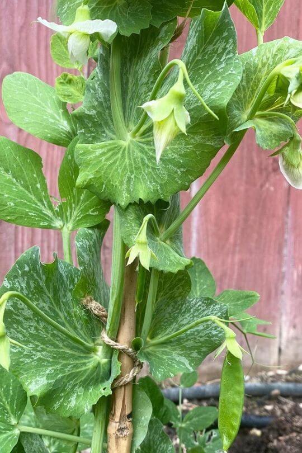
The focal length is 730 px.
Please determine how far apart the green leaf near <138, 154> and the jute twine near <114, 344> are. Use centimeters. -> 13.2 cm
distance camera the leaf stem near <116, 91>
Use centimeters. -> 47.2 cm
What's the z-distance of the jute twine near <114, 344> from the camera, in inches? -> 19.6 in
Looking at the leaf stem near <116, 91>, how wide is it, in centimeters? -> 0.7 cm
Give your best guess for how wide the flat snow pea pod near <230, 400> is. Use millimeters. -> 15 mm
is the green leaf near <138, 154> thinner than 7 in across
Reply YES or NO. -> YES
